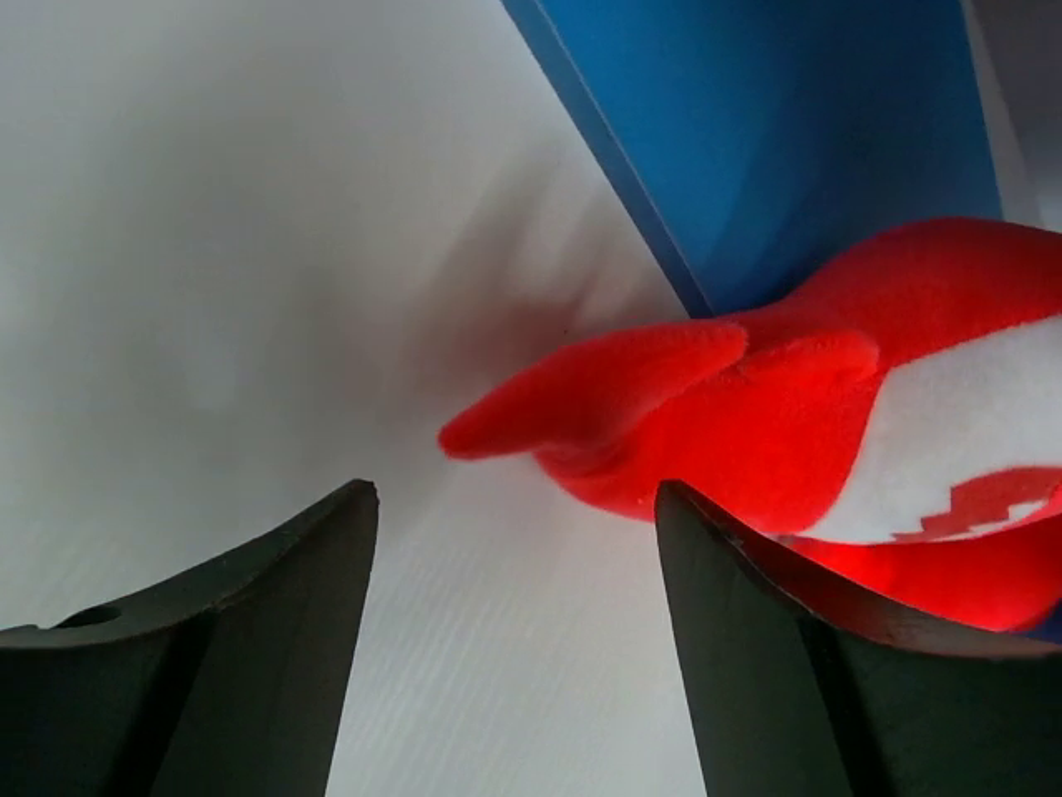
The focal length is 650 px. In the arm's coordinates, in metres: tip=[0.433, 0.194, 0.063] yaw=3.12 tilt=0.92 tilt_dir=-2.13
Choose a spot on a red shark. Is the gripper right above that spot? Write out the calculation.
Red shark: pixel (797, 417)
Spot straight below the gripper: (437, 462)
Gap right in the image ~ 0.072 m
Gap up in the image ~ 0.015 m
Image right, in the arm's axes = (cos(yaw), sin(yaw)) = (cos(3.12), sin(3.12)) = (-1.000, 0.022)
Image up, in the arm's axes = (-sin(yaw), cos(yaw)) = (-0.022, -1.000)
Move = gap right * image right + gap up * image up = 0.072 * (-1.000, 0.022) + 0.015 * (-0.022, -1.000) = (-0.072, -0.013) m
Goal = tip + move = (0.433, 0.194) + (-0.072, -0.013) = (0.361, 0.181) m
Distance to move = sqrt((-0.072)**2 + (-0.013)**2) = 0.073 m
Lined up (within 0.02 m)? 0.073 >= 0.02, so no
